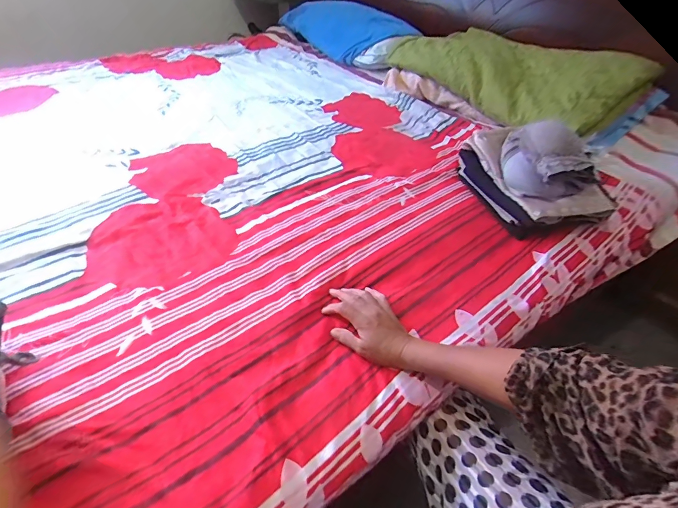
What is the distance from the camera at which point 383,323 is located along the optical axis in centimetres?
61.2

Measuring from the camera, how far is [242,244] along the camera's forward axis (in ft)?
2.428

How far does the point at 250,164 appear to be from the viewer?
94.7cm

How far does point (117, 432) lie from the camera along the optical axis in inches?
18.64

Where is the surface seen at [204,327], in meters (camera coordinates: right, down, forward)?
(-0.205, 0.112, 0.591)

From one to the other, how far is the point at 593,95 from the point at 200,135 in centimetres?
119.6

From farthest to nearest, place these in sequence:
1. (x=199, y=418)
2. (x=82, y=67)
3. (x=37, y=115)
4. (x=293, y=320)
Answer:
(x=82, y=67)
(x=37, y=115)
(x=293, y=320)
(x=199, y=418)

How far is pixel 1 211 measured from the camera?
0.762 m

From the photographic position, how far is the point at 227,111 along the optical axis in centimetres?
117.2

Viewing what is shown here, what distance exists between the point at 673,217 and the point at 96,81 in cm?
183.1

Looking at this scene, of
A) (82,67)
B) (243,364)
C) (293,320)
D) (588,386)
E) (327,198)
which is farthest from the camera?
(82,67)

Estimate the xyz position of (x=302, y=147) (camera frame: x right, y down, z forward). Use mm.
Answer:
(-98, -283, 1022)

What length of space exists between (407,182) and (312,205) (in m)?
0.253

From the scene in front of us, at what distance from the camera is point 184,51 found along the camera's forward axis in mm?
1597

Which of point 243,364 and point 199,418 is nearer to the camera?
point 199,418

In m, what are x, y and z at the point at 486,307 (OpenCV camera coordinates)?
(0.255, 0.092, 0.680)

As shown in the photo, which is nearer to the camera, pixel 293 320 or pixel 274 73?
pixel 293 320

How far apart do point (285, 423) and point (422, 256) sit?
0.408 metres

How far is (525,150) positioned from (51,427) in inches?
35.86

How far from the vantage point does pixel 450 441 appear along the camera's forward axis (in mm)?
568

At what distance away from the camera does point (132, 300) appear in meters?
0.618

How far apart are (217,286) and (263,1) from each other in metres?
2.034

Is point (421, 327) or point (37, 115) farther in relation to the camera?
point (37, 115)
